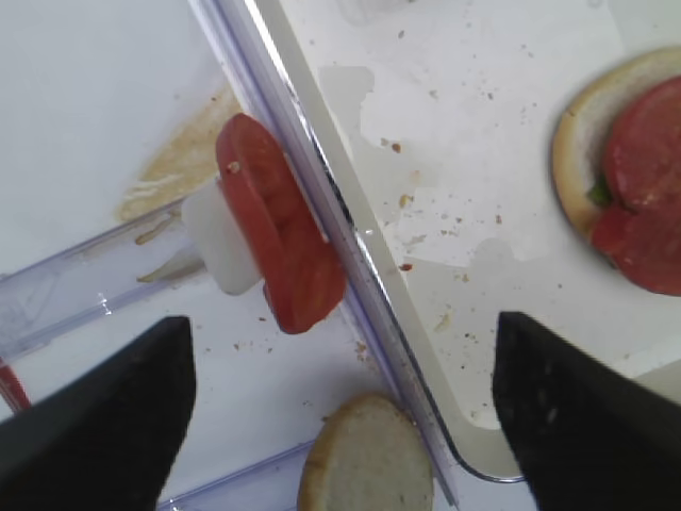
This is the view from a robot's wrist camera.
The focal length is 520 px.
**Question:** How long is the tomato slice at pixel column 301, row 268 physically, in centimetres? Tell me briefly.
**Answer:** around 8.6 cm

**Question:** At what distance from the camera does the tomato slice at pixel column 301, row 268 appear, in centimetres? Tell me briefly.
**Answer:** About 19.5 cm.

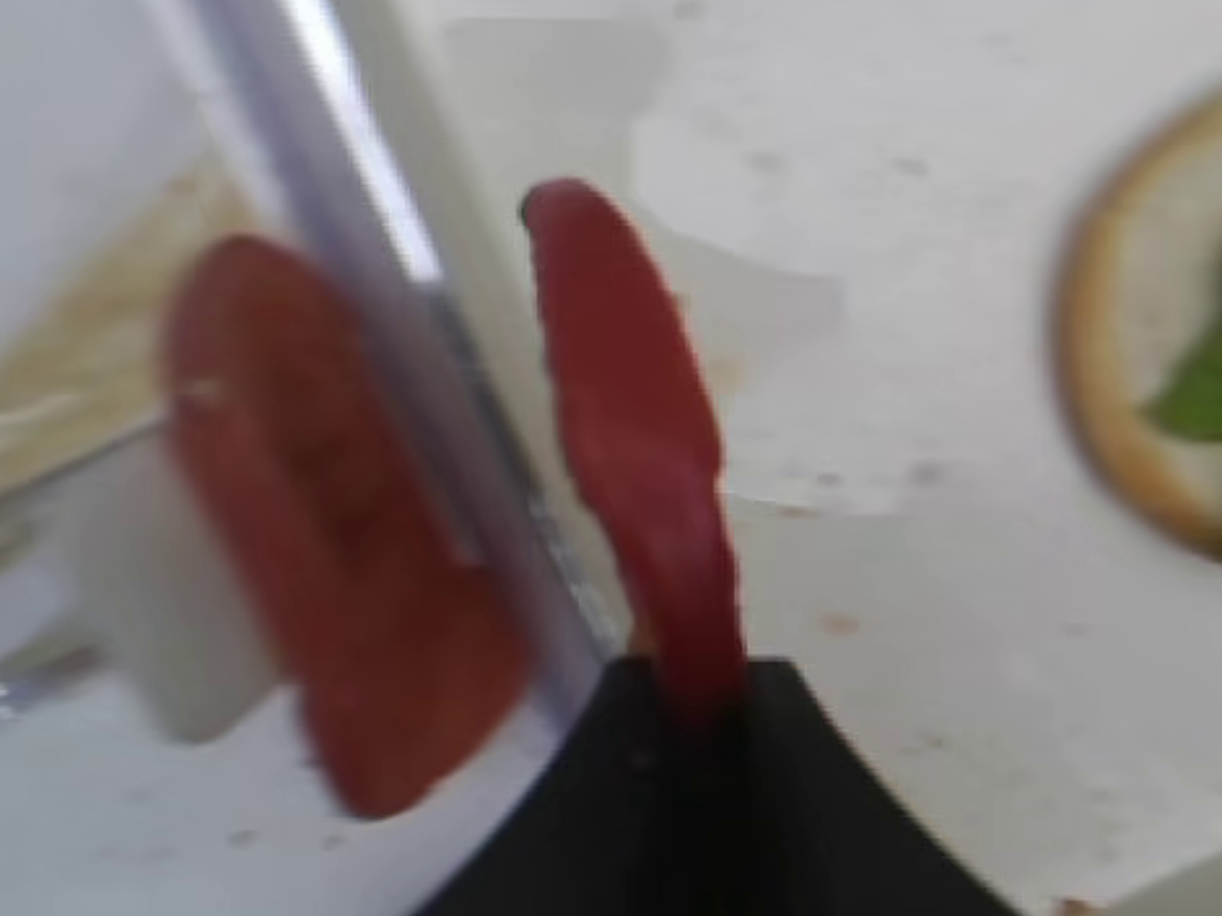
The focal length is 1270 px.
**Question:** At what distance from the camera does the tomato slice at pixel column 400, row 647 appear, in centimetres? Tell me briefly.
**Answer:** About 17.9 cm.

